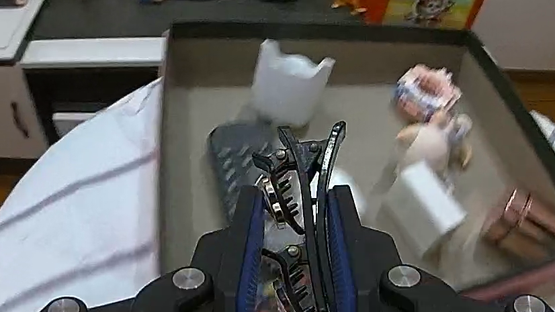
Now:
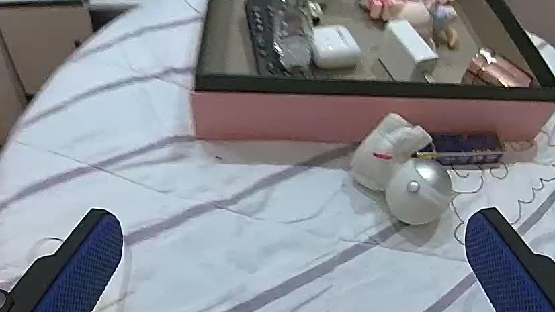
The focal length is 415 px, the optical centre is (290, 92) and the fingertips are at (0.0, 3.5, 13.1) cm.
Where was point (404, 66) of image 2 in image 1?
[426, 233]
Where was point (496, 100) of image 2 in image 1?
[539, 274]
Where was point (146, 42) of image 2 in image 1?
[82, 206]
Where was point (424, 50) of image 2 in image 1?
[449, 209]
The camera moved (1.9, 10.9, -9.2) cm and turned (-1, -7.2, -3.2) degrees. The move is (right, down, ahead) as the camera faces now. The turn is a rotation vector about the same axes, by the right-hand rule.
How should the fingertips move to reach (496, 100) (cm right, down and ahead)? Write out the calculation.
In image 1: (539, 274)
Lens distortion: too large to triangulate
Depth by eye: about 27.6 cm
Right of the camera: about 15.0 cm
Down from the camera: about 0.6 cm
From the fingertips = (right, down, depth) - fingertips = (15.0, 0.6, 27.6) - (0.0, 3.5, 13.1) = (15.0, -2.9, 14.5) cm
Would the fingertips close on that exact spot? no
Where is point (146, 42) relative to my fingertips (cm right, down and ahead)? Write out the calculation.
In image 1: (82, 206)
Lens distortion: too large to triangulate
Depth by eye: about 35.1 cm
Right of the camera: about -12.8 cm
Down from the camera: about -4.4 cm
From the fingertips = (right, down, depth) - fingertips = (-12.8, -4.4, 35.1) - (0.0, 3.5, 13.1) = (-12.8, -7.9, 22.0) cm
Would the fingertips close on that exact spot? no
